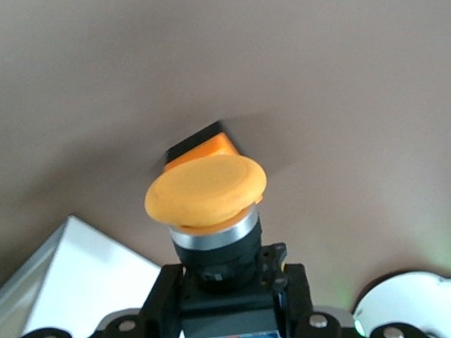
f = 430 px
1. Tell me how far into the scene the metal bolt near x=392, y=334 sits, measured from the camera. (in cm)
approx. 10.7 cm
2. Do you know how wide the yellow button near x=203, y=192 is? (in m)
approx. 0.040 m
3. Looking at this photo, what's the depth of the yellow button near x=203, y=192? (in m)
approx. 0.135 m
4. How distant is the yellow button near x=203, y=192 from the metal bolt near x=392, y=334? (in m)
approx. 0.066 m
